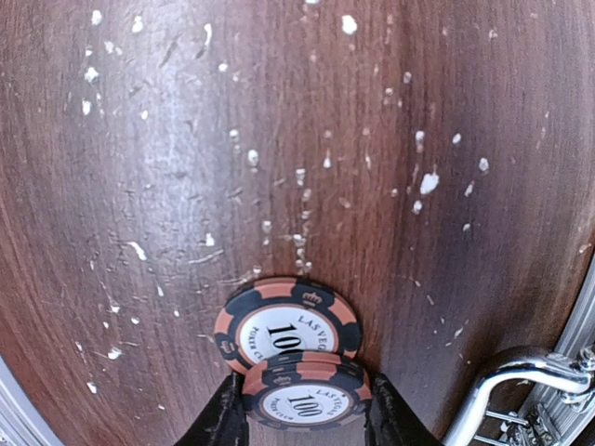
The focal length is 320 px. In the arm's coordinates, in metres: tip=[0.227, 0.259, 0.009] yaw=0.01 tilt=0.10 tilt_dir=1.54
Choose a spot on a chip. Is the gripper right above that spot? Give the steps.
Chip: pixel (280, 315)
Spot straight below the gripper: (307, 389)
Error right in the picture ≈ -0.007 m
Error up in the picture ≈ 0.034 m
Picture right, in the arm's axes = (cos(yaw), sin(yaw)) = (cos(0.01), sin(0.01)) = (1.000, 0.010)
Picture up, in the arm's axes = (-sin(yaw), cos(yaw)) = (-0.010, 1.000)
Move = error right · picture right + error up · picture up = -0.007 · (1.000, 0.010) + 0.034 · (-0.010, 1.000) = (-0.007, 0.034) m
Goal = tip + move = (0.227, 0.259) + (-0.007, 0.034) = (0.220, 0.293) m
Length of the move = √((-0.007)² + 0.034²) = 0.035 m
Lined up (within 0.02 m)? 0.035 ≥ 0.02, so no
